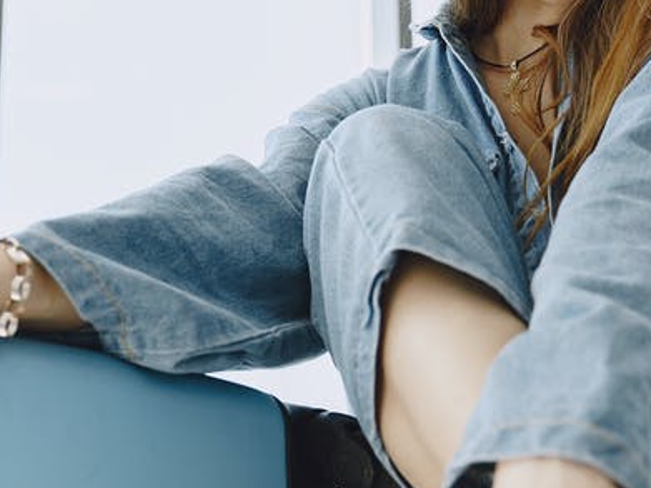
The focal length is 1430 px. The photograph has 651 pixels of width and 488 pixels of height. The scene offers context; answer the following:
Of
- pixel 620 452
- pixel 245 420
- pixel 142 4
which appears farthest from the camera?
pixel 142 4

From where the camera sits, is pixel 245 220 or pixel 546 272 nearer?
pixel 546 272

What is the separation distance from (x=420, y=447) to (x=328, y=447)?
6.5 inches

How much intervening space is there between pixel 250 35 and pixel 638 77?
5.48 ft

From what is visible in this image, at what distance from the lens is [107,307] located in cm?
74

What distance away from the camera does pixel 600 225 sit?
590 mm

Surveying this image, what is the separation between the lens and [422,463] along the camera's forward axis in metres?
0.63

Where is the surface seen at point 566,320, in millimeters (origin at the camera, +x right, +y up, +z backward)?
(89, -28, -531)

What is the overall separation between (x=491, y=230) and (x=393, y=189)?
0.05 meters

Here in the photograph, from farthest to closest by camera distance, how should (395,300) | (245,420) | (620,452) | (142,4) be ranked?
(142,4), (245,420), (395,300), (620,452)

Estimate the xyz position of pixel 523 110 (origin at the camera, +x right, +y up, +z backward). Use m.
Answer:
(0.13, 0.09, -0.93)

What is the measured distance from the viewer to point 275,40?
7.85ft

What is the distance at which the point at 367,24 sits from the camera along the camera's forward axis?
248 centimetres

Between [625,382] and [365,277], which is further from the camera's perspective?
[365,277]

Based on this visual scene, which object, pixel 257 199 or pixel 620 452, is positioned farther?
pixel 257 199

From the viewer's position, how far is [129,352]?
729 mm

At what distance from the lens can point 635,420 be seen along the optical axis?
1.64ft

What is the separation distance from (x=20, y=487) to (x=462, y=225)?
0.78ft

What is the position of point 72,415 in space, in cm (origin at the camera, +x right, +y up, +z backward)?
(-12, -8, -69)

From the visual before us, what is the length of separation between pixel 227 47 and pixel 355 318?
5.62 ft

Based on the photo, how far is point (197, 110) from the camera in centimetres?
224

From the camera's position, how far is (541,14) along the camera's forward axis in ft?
3.43

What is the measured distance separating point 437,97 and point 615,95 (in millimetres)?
222
